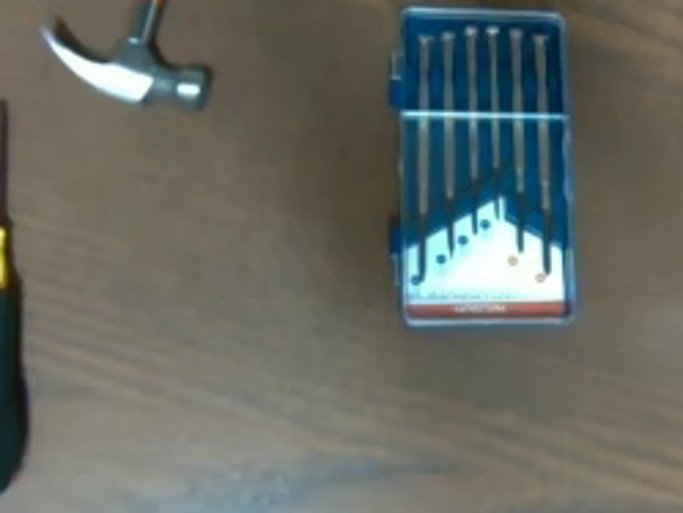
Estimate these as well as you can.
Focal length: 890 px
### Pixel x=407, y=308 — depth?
356mm

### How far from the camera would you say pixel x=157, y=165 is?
370mm

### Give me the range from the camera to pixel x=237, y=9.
382mm

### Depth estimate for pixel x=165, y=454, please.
351mm

